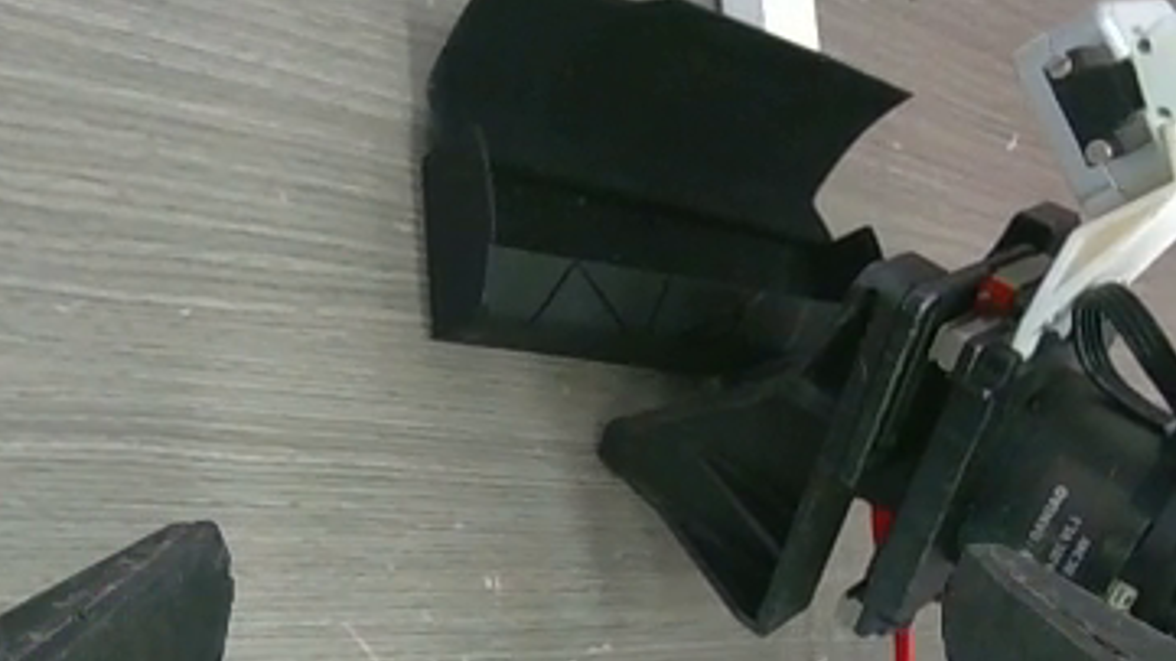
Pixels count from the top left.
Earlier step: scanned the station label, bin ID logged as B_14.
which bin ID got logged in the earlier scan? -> B_14
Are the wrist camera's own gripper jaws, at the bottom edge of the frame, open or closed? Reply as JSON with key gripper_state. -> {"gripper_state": "open"}
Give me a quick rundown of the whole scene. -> An open black case with a curved lid sits on a grey wood-grain surface. A second black gripper with wiring and some red and white parts reaches in from the right, right up against the case. Two dark jaw tips show at the bottom left and bottom right corners.
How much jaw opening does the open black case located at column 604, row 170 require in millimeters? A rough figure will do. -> 100 mm
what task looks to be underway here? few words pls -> Handling a black case with robot arms
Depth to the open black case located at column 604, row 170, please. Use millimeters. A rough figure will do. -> 375 mm
